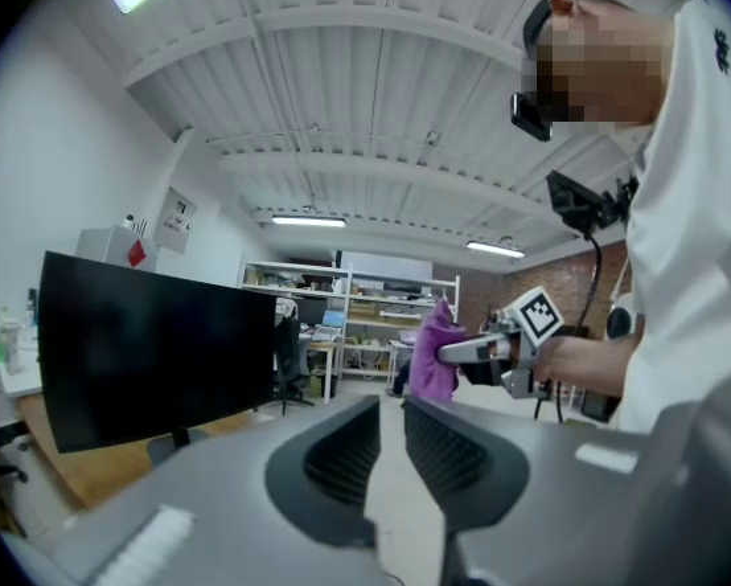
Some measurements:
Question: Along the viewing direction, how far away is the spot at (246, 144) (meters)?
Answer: 1.83 m

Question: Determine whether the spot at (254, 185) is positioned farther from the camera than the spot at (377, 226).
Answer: no

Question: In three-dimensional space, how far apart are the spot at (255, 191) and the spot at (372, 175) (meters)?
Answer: 1.93 m

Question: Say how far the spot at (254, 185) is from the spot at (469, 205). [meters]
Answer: 3.17 m

